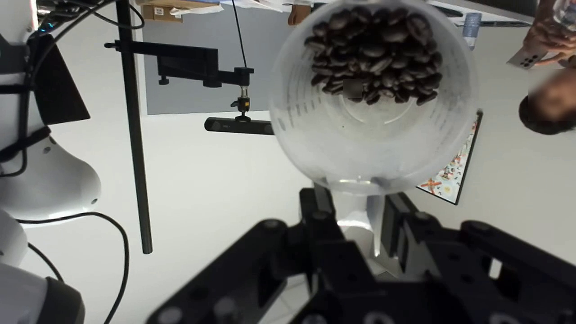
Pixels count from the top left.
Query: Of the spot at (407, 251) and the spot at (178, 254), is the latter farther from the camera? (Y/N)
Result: Y
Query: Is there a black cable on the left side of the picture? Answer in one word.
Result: Yes
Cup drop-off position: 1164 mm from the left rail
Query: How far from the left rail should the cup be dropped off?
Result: 1164 mm
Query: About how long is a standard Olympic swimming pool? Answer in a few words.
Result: 50 metres
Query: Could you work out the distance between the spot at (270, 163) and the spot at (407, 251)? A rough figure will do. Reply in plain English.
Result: The distance is about 2304 mm.
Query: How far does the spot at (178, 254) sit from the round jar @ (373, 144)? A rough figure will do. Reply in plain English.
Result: I get 2296 mm.
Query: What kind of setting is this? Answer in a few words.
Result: An indoor room with robot equipment
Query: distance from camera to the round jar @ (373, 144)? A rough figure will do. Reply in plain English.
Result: About 195 mm from the camera.
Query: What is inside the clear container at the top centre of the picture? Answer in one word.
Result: Beans
